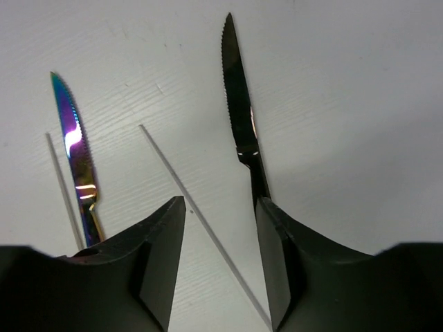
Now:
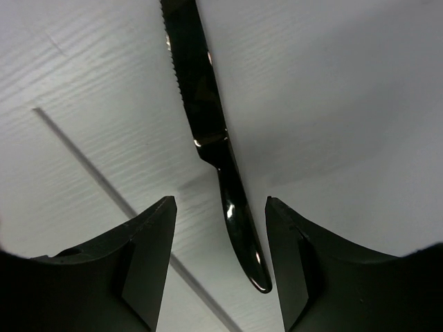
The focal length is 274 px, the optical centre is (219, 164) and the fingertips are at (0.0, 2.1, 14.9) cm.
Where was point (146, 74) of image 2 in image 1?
[209, 107]
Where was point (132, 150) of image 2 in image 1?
[195, 154]
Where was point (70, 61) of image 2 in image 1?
[165, 98]
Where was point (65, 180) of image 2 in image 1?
[149, 172]
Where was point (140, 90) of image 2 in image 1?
[204, 116]
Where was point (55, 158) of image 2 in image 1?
[146, 157]
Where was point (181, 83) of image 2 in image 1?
[231, 113]
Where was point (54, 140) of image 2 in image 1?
[148, 145]
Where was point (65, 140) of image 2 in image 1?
[154, 146]
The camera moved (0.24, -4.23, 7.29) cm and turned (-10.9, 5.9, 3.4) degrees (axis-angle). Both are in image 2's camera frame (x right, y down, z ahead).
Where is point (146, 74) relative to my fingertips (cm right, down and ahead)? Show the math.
In image 1: (209, 107)
Lens distortion: small
With the camera's turn undone = (209, 107) rotated by (10.9, -5.9, -3.4) degrees = (174, 50)
Parallax in x = 174 − 146 = 28 px
Pixels from centre = 174 − 219 = -45 px
Depth = (focal length × move right − pixels from centre × move ahead) ÷ parallax = (274 × 0.24 − (-45) × 7.29) ÷ 28 = (65.76 − (-328.05)) ÷ 28 = 393.81 ÷ 28 = 14.1 cm
Right of the camera = (x − centre x) × depth ÷ focal length = (146 − 219) × 14.1 ÷ 274 = -3.8 cm
Down from the camera = (y − centre y) × depth ÷ focal length = (74 − 164) × 14.1 ÷ 274 = -4.6 cm
Offset = (right, down, depth) − fingertips = (-3.8, -4.6, 14.1) − (0.0, 2.1, 14.9) = (-3.8, -6.7, -0.8) cm
If I closed now, would that point be between the fingertips? no
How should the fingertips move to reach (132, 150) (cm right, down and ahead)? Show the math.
In image 1: (195, 154)
Lens distortion: small
With the camera's turn undone = (195, 154) rotated by (10.9, -5.9, -3.4) degrees = (163, 103)
Parallax in y = 103 − 150 = -47 px
Pixels from centre = 103 − 164 = -61 px
Depth = (focal length × move down − pixels from centre × move ahead) ÷ parallax = (274 × (-4.23) − (-61) × 7.29) ÷ (-47) = (-1159.02 − (-444.69)) ÷ (-47) = -714.33 ÷ (-47) = 15.2 cm
Right of the camera = (x − centre x) × depth ÷ focal length = (132 − 219) × 15.2 ÷ 274 = -4.8 cm
Down from the camera = (y − centre y) × depth ÷ focal length = (150 − 164) × 15.2 ÷ 274 = -0.8 cm
Offset = (right, down, depth) − fingertips = (-4.8, -0.8, 15.2) − (0.0, 2.1, 14.9) = (-4.8, -2.9, 0.3) cm
If I closed now, would that point be between the fingertips? no
